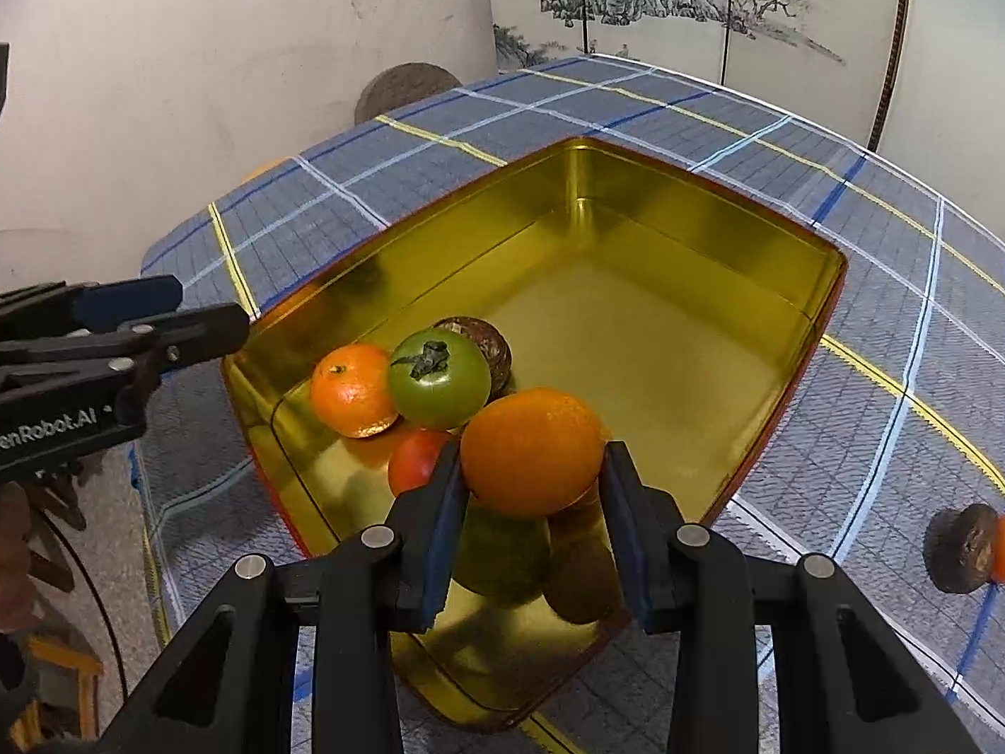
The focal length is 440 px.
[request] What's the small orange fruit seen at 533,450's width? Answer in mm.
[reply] Around 36 millimeters, I'd say.
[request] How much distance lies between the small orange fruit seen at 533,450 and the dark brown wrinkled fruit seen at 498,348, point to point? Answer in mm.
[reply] approx 85 millimeters
